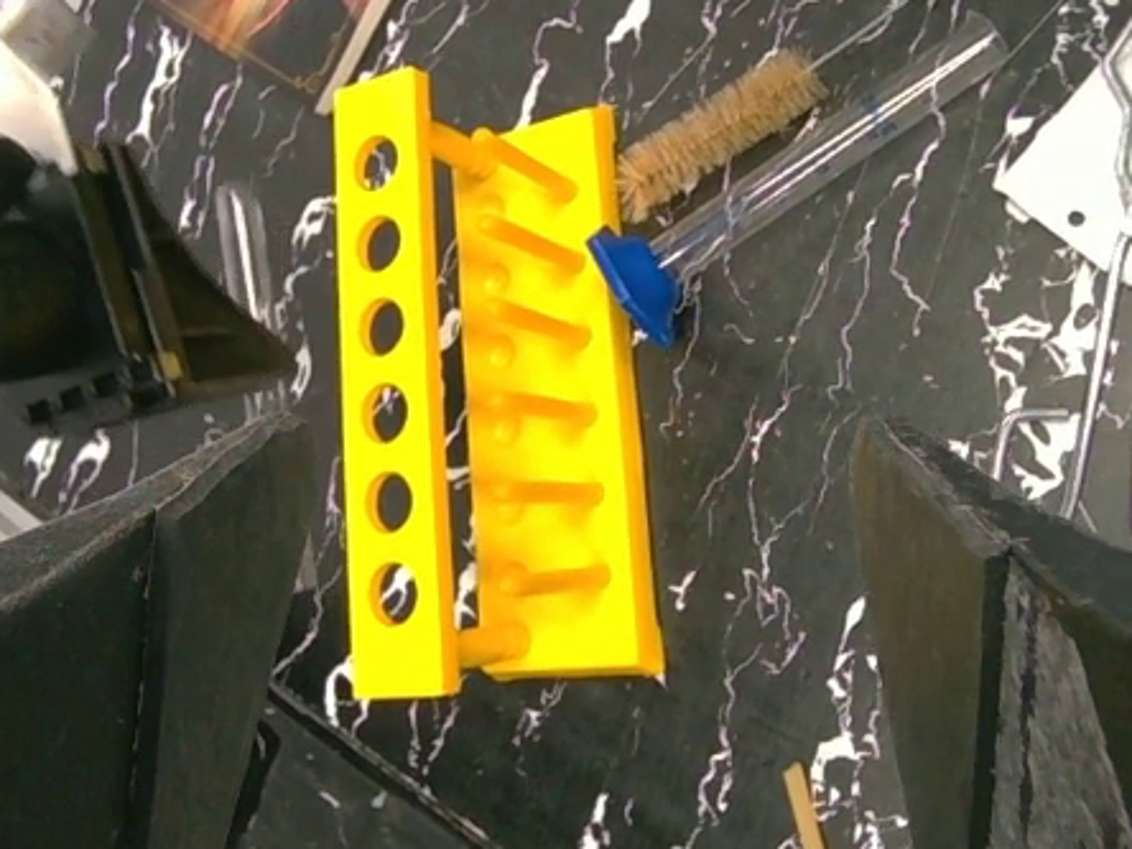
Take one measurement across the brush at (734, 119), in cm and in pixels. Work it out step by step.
Actual size ≈ 9.2 cm
Edges: (617, 194), (815, 68)
Apparent size = √((815 - 617)² + (194 - 68)²) = 235 px
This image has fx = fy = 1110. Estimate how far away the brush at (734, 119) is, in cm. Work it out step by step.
Depth = focal length · actual size / apparent size = 1110 · 9.2 / 235 = 43.5 cm
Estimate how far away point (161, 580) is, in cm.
10.2
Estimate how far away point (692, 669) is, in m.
0.43
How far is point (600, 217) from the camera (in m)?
0.46
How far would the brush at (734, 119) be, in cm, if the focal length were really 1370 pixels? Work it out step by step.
Depth = focal length · actual size / apparent size = 1370 · 9.2 / 235 = 53.6 cm
